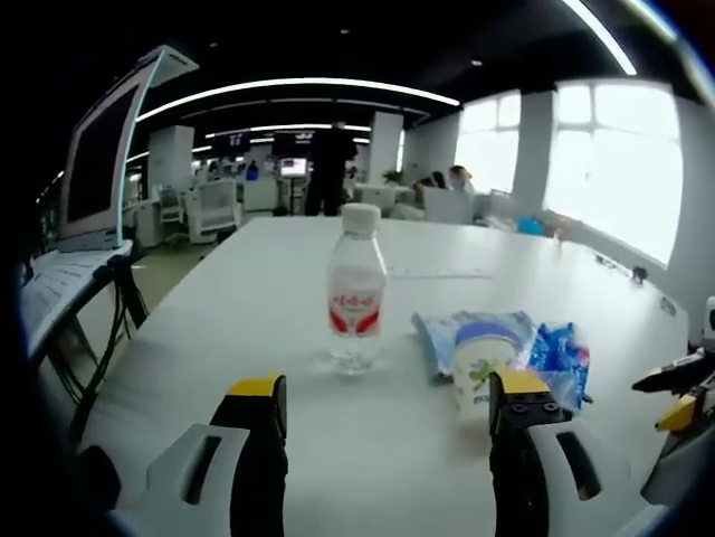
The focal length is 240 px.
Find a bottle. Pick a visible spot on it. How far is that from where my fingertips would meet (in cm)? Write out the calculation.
Where the fingertips would meet: pixel (376, 367), depth: about 12.4 cm
Bottle: pixel (355, 269), depth: about 19.6 cm
Ahead = object depth - fingertip depth = 19.6 - 12.4 = 7.2 cm
Right of the fingertips: about -1.8 cm
Down from the fingertips: about -5.6 cm
Distance = sqrt(ahead^2 + right^2 + down^2) = sqrt(7.2^2 + (-1.8)^2 + (-5.6)^2) = 9.3 cm
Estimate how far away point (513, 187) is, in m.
2.723
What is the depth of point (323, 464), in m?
0.147
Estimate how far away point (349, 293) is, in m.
0.199
